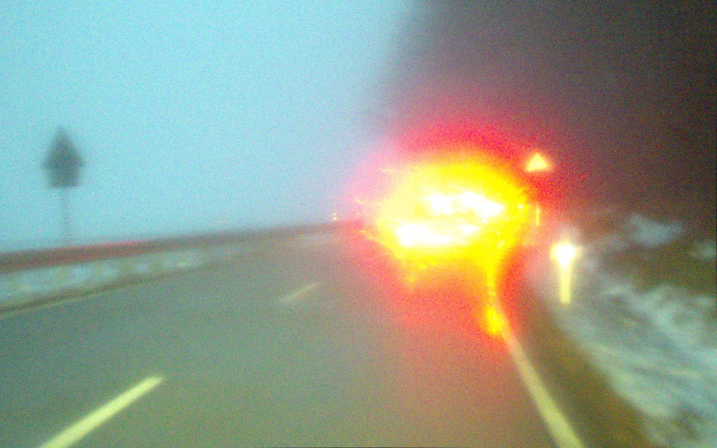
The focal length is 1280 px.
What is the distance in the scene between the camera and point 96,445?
7.93 meters

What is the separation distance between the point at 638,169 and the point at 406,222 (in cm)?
1487

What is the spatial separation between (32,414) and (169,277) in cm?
1462

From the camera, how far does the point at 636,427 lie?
819cm

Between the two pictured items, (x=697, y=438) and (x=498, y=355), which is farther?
(x=498, y=355)

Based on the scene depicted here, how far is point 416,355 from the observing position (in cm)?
1208

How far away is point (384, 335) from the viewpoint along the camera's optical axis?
13912mm

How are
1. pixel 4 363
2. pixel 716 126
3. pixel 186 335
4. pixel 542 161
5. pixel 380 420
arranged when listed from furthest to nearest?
pixel 542 161 → pixel 716 126 → pixel 186 335 → pixel 4 363 → pixel 380 420

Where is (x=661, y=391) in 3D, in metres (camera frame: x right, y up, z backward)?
(2.30, -1.29, -9.64)

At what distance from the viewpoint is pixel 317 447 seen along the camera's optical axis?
7.70 meters

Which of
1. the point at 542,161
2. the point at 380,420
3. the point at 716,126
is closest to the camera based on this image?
the point at 380,420

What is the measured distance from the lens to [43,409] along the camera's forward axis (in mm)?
9013

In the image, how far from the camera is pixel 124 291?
20895 millimetres

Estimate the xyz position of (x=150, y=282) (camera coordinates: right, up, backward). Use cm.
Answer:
(-358, -109, -2231)

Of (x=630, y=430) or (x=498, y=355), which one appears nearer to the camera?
(x=630, y=430)

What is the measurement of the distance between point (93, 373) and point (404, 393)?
2.82 metres

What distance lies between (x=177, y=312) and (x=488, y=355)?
5.74 m

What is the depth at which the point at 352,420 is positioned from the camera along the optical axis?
8617mm

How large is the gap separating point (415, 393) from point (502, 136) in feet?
109

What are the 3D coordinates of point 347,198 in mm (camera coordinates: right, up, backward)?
(-335, 791, -49514)

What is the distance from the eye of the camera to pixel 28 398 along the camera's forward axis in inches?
377

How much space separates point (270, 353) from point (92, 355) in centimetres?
169

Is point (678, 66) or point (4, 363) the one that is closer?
point (4, 363)
